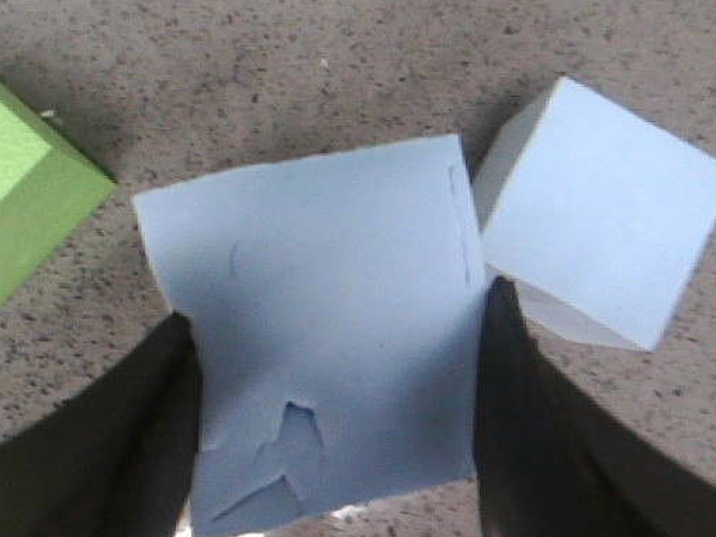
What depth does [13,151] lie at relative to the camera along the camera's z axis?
181 millimetres

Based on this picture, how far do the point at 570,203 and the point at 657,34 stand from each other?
0.377ft

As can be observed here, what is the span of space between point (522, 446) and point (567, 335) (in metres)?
0.146

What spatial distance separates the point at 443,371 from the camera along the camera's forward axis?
0.401ft

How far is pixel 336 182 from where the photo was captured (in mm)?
118

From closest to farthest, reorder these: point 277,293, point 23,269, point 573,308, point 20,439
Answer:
point 20,439
point 277,293
point 573,308
point 23,269

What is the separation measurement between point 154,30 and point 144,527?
0.203m

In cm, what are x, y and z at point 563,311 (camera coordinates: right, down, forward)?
(6.0, 1.2, 20.3)

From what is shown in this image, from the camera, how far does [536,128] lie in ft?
0.635

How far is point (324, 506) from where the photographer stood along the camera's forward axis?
12.4 centimetres

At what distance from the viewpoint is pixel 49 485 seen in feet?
0.237

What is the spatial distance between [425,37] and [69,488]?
0.725 ft

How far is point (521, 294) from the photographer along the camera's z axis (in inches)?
8.38

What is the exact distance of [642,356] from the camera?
0.836ft

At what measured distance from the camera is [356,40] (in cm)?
25.4

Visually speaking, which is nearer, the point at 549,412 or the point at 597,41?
the point at 549,412

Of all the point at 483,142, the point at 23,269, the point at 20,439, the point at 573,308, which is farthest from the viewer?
the point at 483,142

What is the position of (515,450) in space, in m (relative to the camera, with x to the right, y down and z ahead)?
(0.023, 0.026, 0.103)

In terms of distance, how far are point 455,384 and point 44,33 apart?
20.8cm

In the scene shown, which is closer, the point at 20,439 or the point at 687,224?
the point at 20,439

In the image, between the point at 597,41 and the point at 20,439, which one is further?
the point at 597,41

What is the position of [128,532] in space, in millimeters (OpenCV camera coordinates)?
(-28, 32, 87)

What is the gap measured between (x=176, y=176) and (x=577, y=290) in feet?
0.467
